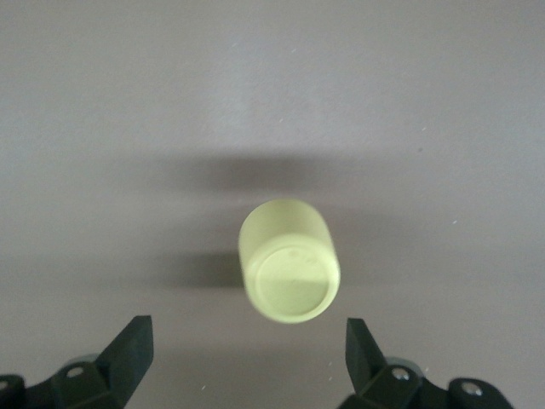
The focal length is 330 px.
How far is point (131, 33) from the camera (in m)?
0.244
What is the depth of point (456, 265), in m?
0.283
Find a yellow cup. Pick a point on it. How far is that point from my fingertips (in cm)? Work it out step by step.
Where the fingertips would meet: at (252, 325), depth ≈ 16.4 cm
Yellow cup: at (286, 250), depth ≈ 18.9 cm
Ahead = object depth − fingertip depth = 18.9 − 16.4 = 2.5 cm
Right of the fingertips ≈ 1.8 cm
Down from the fingertips ≈ -3.4 cm
Straight-line distance = √(ahead² + right² + down²) = √(2.5² + 1.8² + (-3.4)²) = 4.6 cm
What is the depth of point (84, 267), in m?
0.274
